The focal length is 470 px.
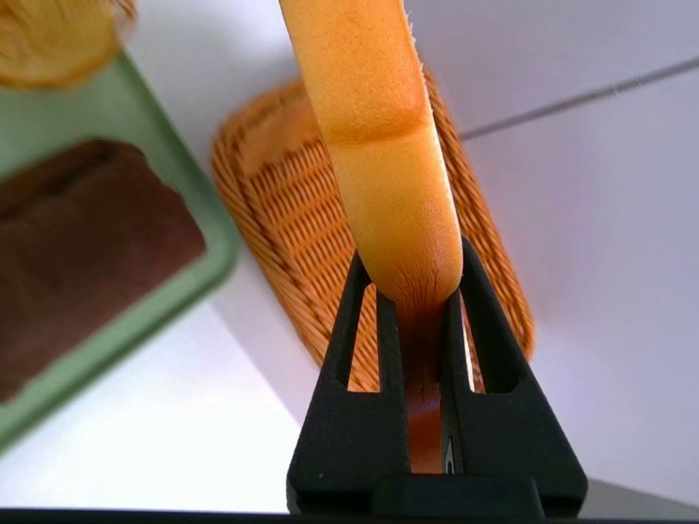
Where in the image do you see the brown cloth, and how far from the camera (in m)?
[36,262], 0.209 m

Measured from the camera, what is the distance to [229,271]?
1.088 feet

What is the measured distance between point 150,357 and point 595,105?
333mm

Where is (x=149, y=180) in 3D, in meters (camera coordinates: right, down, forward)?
(-0.103, -0.042, 0.248)

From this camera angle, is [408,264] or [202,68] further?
[202,68]

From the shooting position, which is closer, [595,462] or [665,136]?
[665,136]

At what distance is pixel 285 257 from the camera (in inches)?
10.11

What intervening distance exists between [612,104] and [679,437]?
30.8cm

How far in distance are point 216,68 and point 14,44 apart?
12.6 cm

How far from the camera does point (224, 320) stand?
331 millimetres

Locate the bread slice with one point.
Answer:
(378, 145)

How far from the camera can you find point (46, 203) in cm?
22.4

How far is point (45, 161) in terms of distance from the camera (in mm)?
241

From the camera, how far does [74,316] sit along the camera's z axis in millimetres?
221

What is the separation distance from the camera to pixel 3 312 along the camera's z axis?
0.200 m

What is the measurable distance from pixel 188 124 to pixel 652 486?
54.1 centimetres

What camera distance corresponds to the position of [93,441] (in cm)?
27.2

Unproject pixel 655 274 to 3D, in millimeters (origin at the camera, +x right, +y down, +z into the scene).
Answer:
(233, 10, 348)

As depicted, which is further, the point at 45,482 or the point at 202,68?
the point at 202,68
